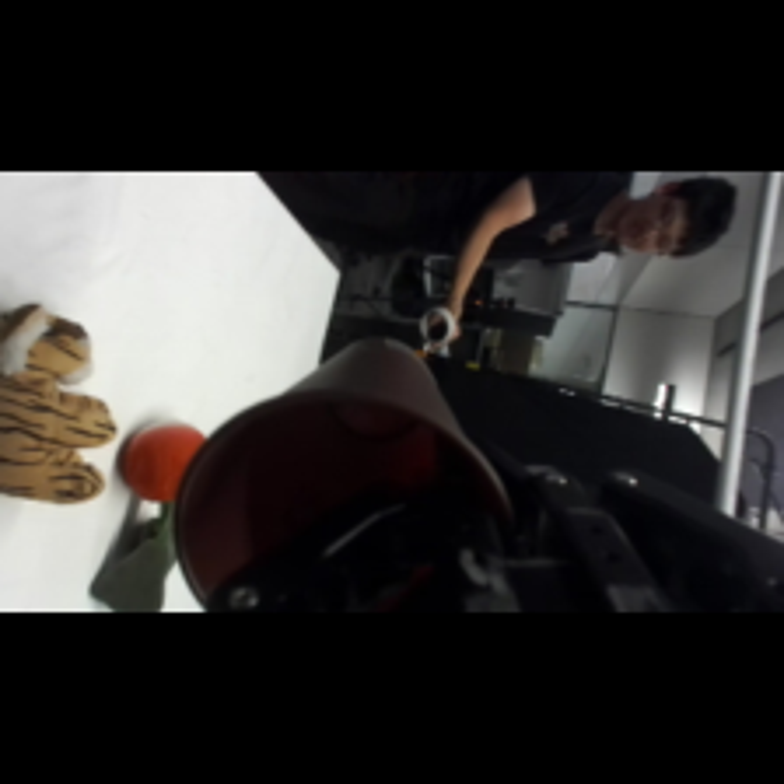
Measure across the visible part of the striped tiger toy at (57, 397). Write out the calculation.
True size ≈ 12.3 cm
Edge pixels: (57, 320), (57, 502)
Size in pixels = 502 − 320 = 182 px
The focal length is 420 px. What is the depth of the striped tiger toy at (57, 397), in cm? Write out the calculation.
Depth = focal length × true size ÷ size in pixels = 420 × 12.3 ÷ 182 = 28.4 cm
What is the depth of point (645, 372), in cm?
384.0
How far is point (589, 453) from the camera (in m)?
1.256
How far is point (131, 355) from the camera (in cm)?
39.5
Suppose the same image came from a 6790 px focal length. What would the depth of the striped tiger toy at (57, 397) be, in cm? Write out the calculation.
Depth = focal length × true size ÷ size in pixels = 6790 × 12.3 ÷ 182 = 458.9 cm
